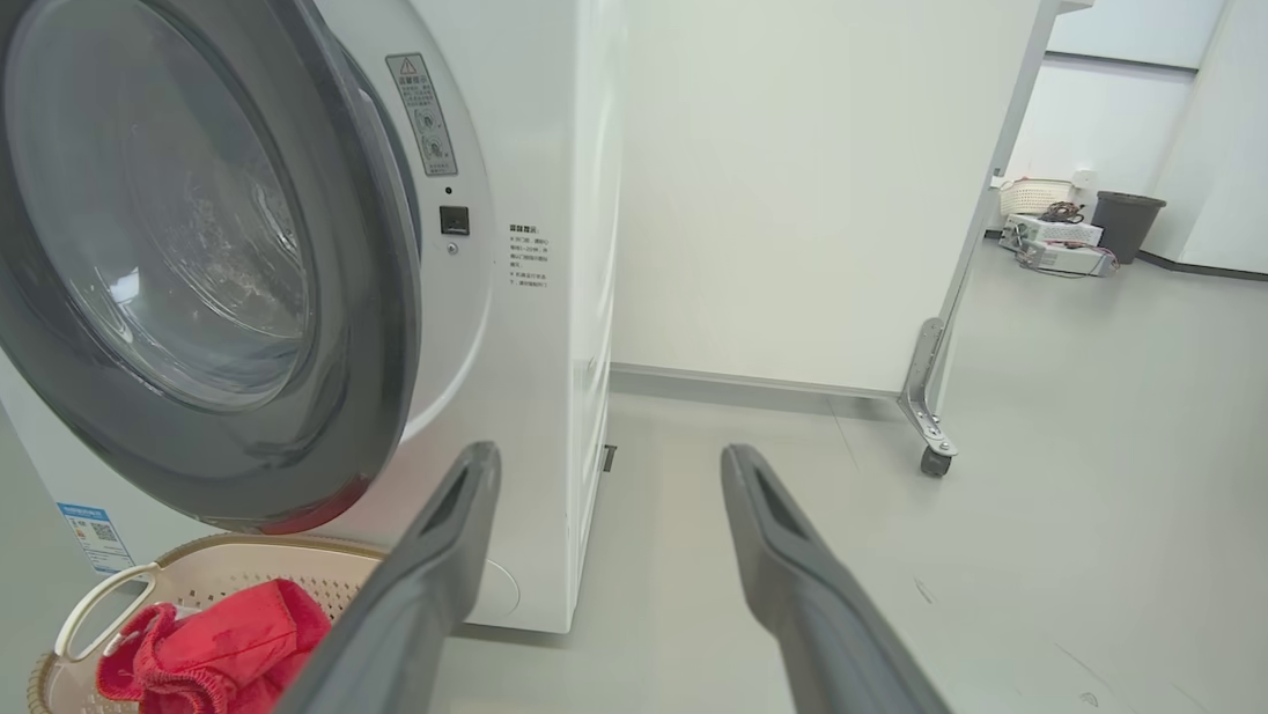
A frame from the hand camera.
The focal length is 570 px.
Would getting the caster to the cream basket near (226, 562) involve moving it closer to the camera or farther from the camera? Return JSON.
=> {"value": "closer"}
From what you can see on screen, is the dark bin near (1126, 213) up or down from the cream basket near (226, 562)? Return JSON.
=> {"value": "up"}
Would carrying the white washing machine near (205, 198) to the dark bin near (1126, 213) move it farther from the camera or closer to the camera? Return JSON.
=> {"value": "farther"}
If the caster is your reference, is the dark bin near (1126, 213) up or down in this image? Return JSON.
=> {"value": "up"}
